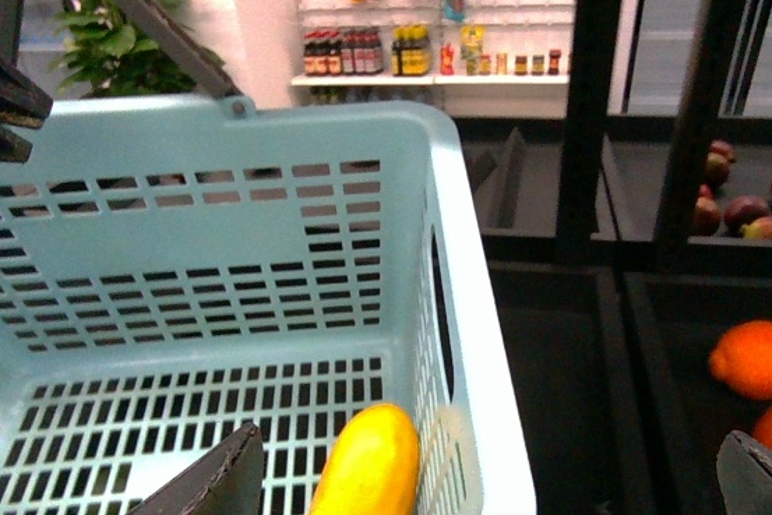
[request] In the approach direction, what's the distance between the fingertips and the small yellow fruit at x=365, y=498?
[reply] 12.1 cm
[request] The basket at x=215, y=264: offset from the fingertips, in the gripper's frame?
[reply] Left by 16.7 cm, down by 8.7 cm, forward by 27.7 cm
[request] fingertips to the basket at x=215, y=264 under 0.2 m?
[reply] No
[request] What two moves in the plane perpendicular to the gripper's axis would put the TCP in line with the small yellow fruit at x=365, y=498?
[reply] Left by 4.8 cm, down by 14.6 cm
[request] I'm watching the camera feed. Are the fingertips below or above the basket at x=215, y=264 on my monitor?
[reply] Below
